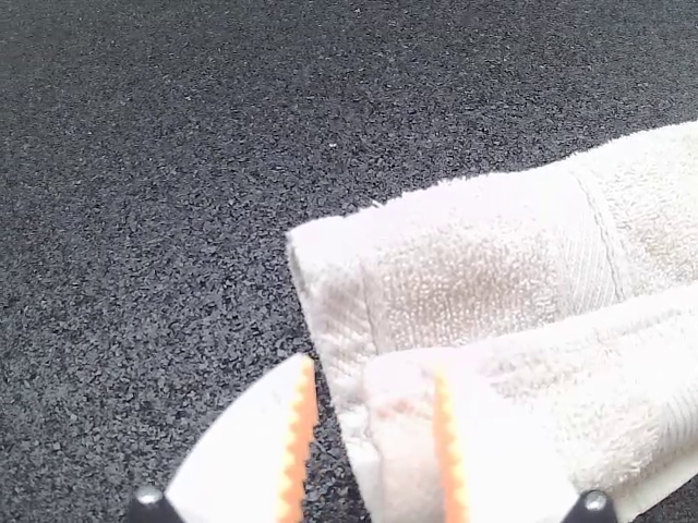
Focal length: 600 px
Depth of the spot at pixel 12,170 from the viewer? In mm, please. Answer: about 205 millimetres
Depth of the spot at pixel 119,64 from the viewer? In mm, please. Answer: about 238 millimetres
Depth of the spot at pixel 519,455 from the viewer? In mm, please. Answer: about 98 millimetres
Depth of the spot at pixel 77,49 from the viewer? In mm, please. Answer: about 249 millimetres
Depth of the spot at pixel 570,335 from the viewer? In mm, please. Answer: about 141 millimetres
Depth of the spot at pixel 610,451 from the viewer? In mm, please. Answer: about 122 millimetres
